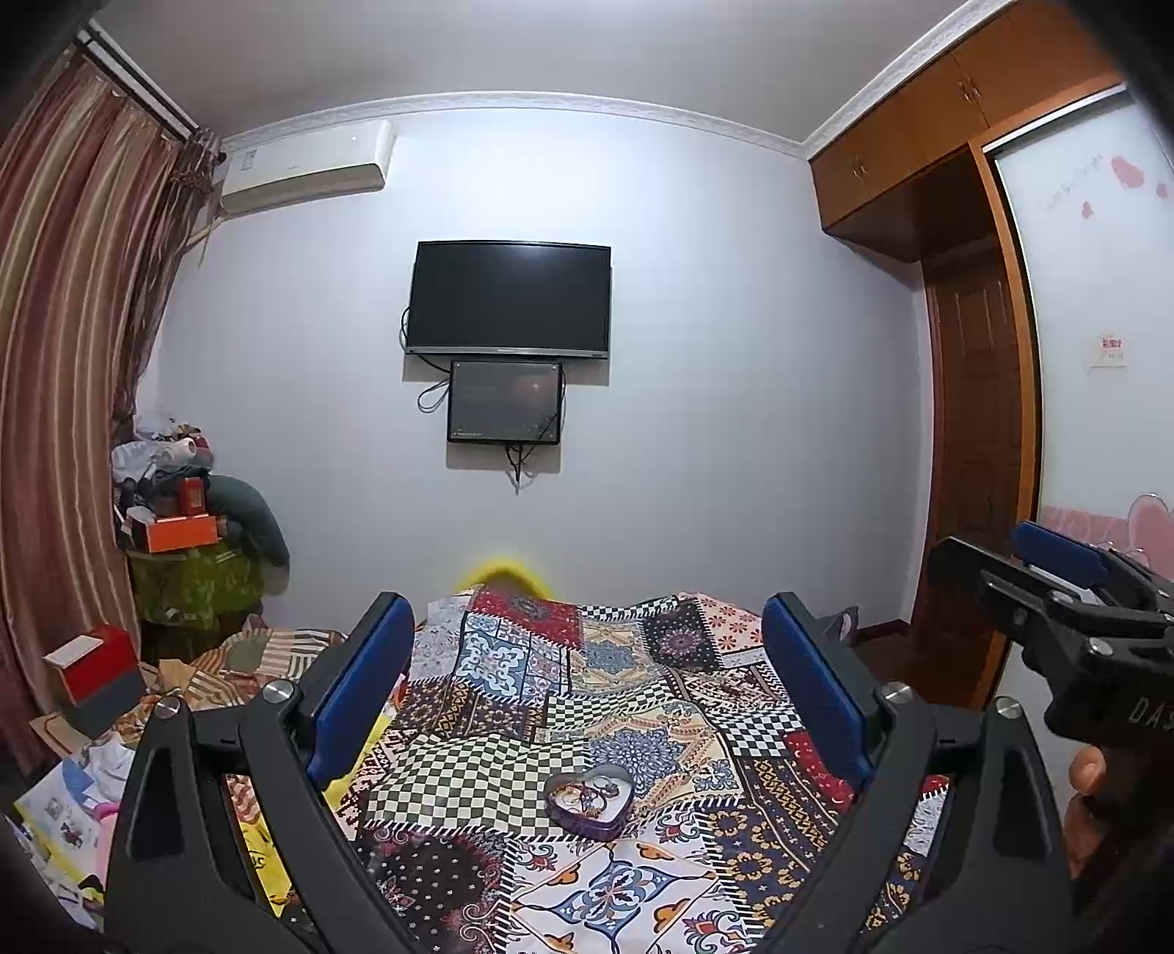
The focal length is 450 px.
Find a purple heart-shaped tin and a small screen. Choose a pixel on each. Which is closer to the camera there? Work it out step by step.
Purple heart-shaped tin: at (588, 802), depth ~ 38.9 cm
Small screen: at (505, 401), depth ~ 152.5 cm
Comparison: 38.9 < 152.5
Answer: purple heart-shaped tin
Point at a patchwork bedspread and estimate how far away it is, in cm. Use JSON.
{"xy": [624, 704], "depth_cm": 62.6}
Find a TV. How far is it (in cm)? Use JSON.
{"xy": [509, 300], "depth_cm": 150.1}
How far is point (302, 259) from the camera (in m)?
1.43
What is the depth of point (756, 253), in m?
1.70
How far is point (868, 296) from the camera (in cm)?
180.2
